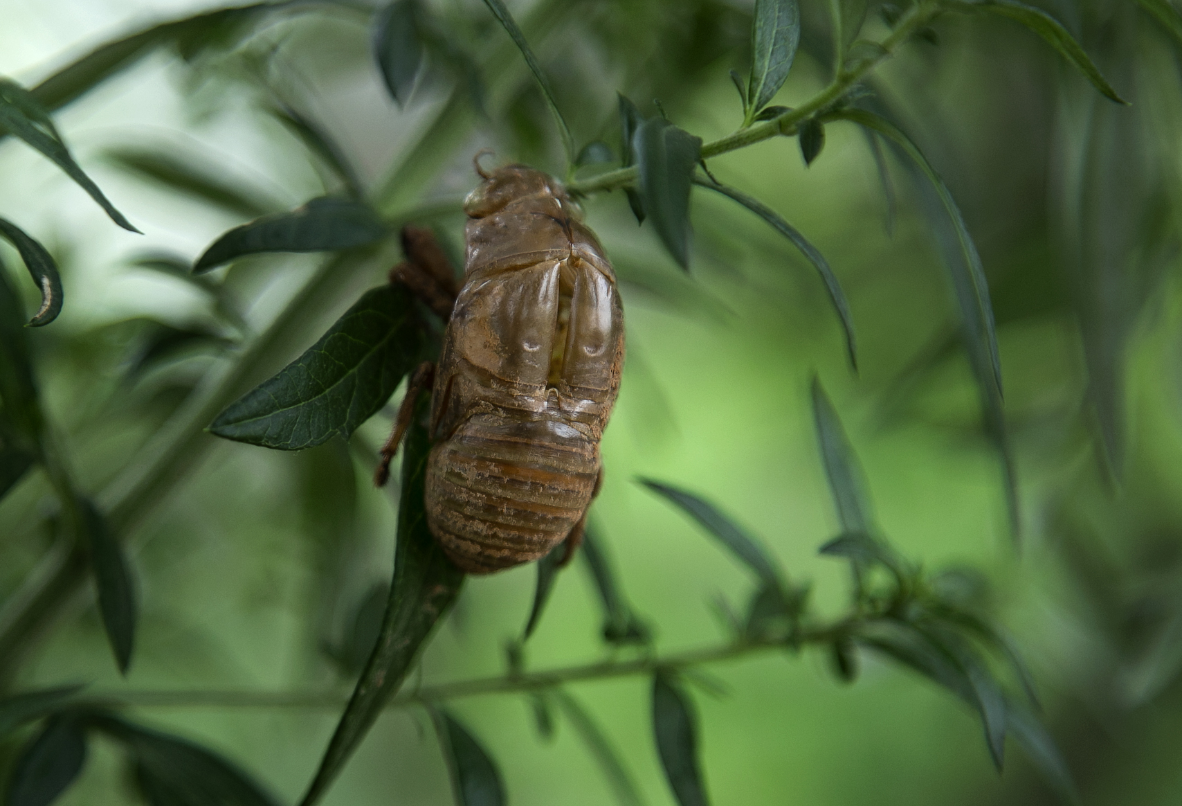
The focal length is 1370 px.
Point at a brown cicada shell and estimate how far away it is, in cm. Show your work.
Position in the image: (522, 379)
Opposite edges: (500, 567), (542, 173)
Size in pixels = sqrt((542 - 500)^2 + (567 - 173)^2) = 396 px
Actual size: about 3.0 cm
Depth = focal length * actual size / size in pixels = 1370 * 3.0 / 396 = 10.4 cm
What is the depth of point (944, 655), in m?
0.12
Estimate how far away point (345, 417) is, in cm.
9.7
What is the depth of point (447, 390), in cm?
10.4
